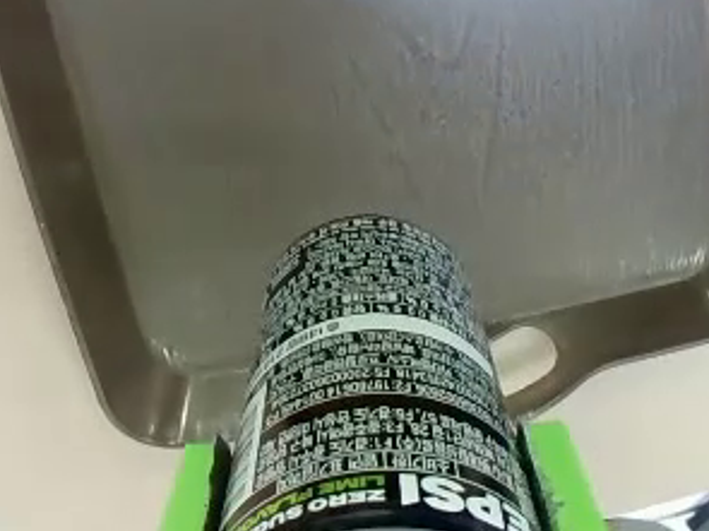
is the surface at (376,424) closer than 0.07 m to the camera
no
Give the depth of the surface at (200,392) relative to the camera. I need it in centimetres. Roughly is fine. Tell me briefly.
From the viewpoint of this photo, the surface at (200,392) is 36 cm away.
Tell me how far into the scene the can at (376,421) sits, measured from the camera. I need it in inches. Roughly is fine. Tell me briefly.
The can at (376,421) is at a depth of 5 in.
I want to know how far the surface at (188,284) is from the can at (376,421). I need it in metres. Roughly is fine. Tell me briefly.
Measured in 3D, the distance from the surface at (188,284) to the can at (376,421) is 0.23 m.
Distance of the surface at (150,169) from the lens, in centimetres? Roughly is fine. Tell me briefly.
Measured from the camera, the surface at (150,169) is 32 cm away.
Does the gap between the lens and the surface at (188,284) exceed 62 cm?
no
